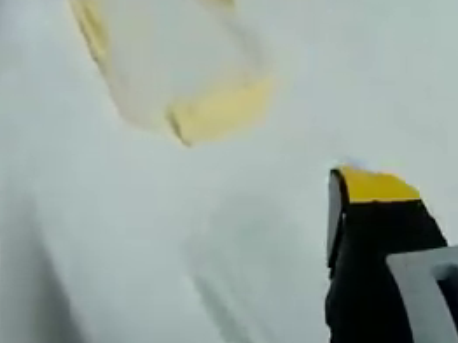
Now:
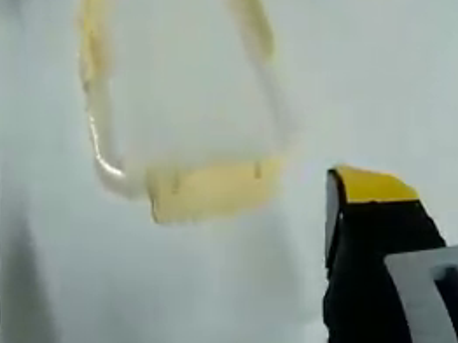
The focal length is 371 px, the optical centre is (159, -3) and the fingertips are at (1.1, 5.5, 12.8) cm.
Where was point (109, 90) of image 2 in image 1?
[115, 61]
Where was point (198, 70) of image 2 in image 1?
[183, 36]
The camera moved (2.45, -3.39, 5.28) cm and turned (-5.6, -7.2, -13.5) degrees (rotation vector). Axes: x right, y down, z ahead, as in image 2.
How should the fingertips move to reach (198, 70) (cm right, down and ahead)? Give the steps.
Same point in image 1: (183, 36)
Lens distortion: small
Corrected for the turn = (183, 36) rotated by (5.6, 7.2, 13.5) degrees = (224, 10)
Disparity in y = 10 - 70 = -60 px
Pixels from centre = 10 - (-3) = 13 px
Depth = (focal length * move down - pixels from centre * move ahead) / disparity = (371 * (-3.39) - 13 * 5.28) / (-60) = (-1257.69 - 68.64) / (-60) = -1326.33 / (-60) = 22.1 cm
Right of the camera = (x - centre x) * depth / focal length = (198 - 159) * 22.1 / 371 = 2.3 cm
Down from the camera = (y - centre y) * depth / focal length = (70 - (-3)) * 22.1 / 371 = 4.3 cm
Offset = (right, down, depth) - fingertips = (2.3, 4.3, 22.1) - (1.1, 5.5, 12.8) = (1.2, -1.2, 9.3) cm
Between the fingers? no
